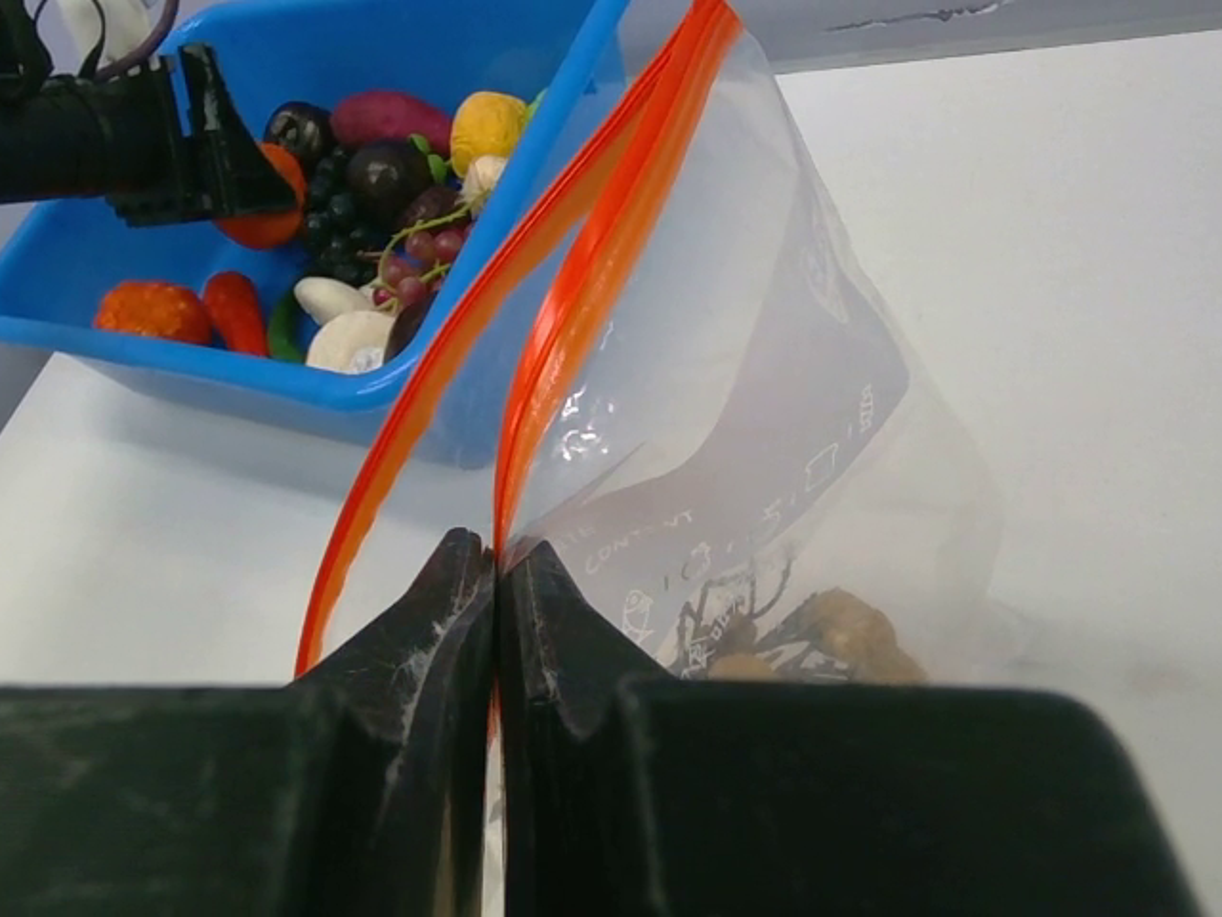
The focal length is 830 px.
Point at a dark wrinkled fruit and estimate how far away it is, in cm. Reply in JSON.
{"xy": [300, 123], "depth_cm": 61.3}
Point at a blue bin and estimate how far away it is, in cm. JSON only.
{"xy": [306, 48], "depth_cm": 59.2}
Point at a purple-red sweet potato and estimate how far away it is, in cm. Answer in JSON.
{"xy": [379, 113], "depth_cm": 57.5}
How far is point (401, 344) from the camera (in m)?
0.433
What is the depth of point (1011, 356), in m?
0.376
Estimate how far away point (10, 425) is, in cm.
68.2
